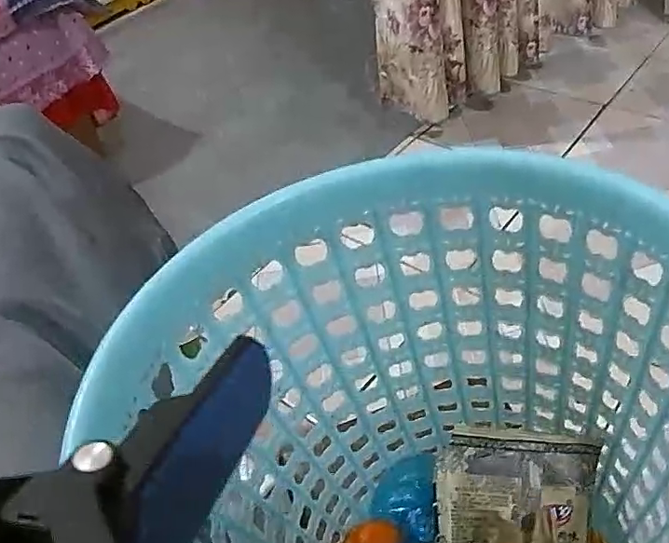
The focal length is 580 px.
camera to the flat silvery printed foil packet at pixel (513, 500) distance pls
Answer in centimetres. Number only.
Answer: 28.7
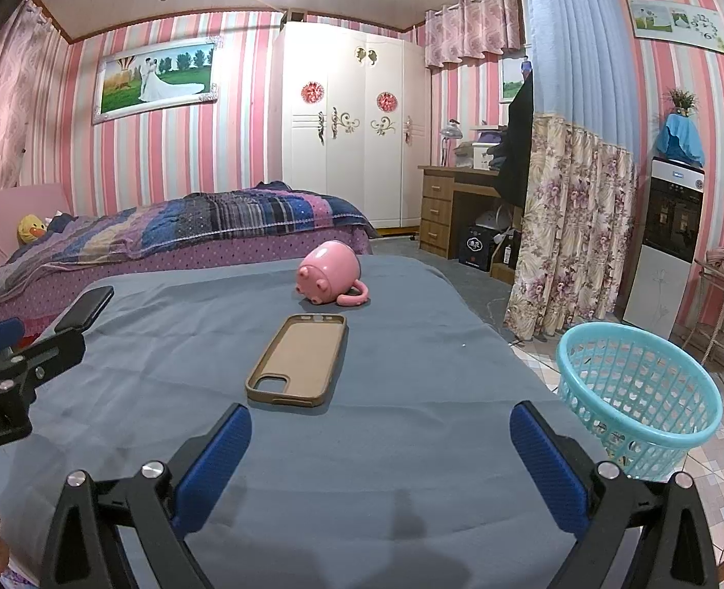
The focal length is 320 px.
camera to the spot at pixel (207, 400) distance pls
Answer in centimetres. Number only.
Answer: 25.1
